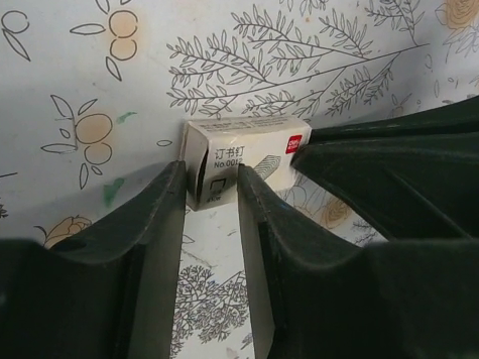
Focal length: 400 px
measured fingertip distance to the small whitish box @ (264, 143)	24 mm
